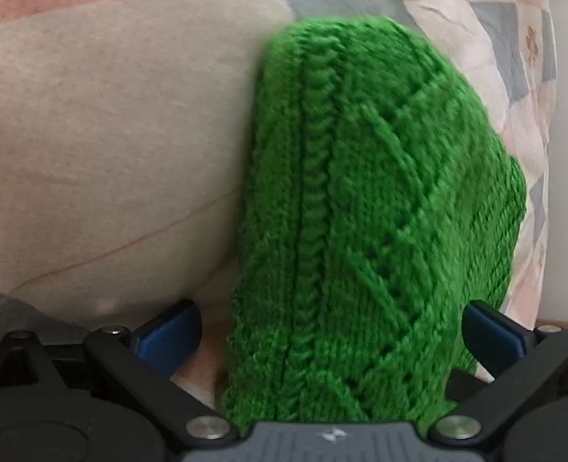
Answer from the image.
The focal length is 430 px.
Find a patchwork bedspread. Give the pixel, then the depth in millimetres. Answer in JSON. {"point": [84, 95], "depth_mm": 78}
At which pixel can you see a bright green knitted garment, and how far away, in millimetres? Answer in JSON. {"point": [370, 181], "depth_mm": 104}
